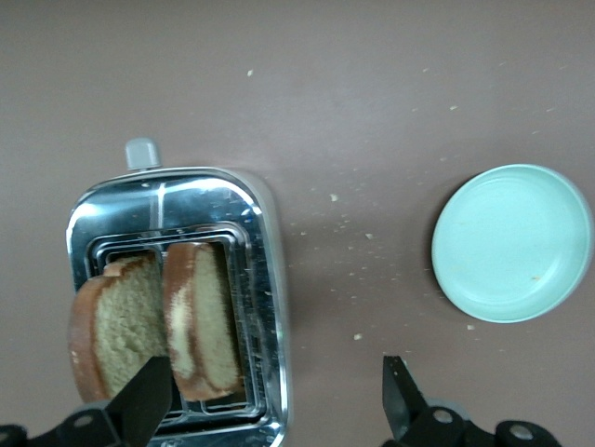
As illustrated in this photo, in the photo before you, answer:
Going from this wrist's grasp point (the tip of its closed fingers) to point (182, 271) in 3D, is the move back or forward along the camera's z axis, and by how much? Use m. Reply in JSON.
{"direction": "forward", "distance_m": 0.079}

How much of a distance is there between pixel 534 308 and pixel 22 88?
26.65 inches

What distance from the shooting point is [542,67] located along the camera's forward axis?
0.43 metres

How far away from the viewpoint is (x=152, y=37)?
410mm

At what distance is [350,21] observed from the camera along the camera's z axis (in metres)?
0.42

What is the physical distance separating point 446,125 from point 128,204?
36.9 centimetres

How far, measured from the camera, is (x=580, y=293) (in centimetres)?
47.7

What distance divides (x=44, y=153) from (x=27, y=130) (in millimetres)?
30

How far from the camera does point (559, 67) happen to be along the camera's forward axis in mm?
435

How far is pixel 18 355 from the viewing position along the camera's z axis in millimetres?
457

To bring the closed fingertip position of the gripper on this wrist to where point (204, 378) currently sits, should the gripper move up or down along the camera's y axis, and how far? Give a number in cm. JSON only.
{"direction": "down", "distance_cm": 4.2}

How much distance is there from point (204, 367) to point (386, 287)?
28.1 cm

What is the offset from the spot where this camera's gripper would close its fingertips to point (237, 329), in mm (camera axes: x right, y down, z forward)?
(-38, 15, 111)

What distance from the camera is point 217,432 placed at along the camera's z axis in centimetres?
28.5

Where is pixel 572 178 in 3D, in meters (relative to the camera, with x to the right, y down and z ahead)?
(0.347, -0.063, 0.455)

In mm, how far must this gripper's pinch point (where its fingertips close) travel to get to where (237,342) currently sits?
128

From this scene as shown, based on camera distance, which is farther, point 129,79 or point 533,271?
point 533,271

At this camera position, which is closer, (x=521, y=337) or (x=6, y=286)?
(x=6, y=286)

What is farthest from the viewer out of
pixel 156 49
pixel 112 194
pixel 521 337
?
pixel 521 337

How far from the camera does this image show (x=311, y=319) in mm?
466

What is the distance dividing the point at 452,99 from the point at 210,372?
40.1 centimetres

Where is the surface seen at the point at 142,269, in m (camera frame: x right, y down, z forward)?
(-0.120, 0.032, 0.273)

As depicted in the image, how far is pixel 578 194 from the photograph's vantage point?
45.8cm

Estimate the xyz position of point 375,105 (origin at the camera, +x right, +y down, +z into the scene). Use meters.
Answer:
(0.090, -0.146, 0.432)

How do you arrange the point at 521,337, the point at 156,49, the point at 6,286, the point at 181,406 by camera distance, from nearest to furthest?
the point at 181,406, the point at 156,49, the point at 6,286, the point at 521,337

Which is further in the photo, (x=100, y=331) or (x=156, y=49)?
(x=156, y=49)

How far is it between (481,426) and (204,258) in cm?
47.2
